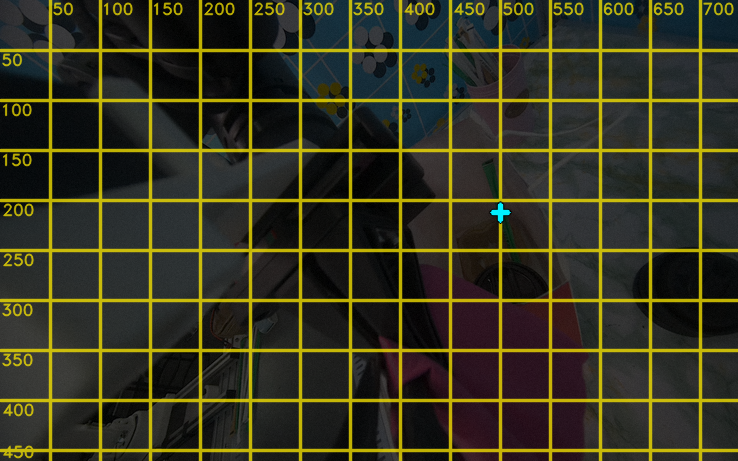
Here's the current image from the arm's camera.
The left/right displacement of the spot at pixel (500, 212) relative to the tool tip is 15.6 cm to the right.
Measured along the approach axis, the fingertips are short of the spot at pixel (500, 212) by 25.9 cm.
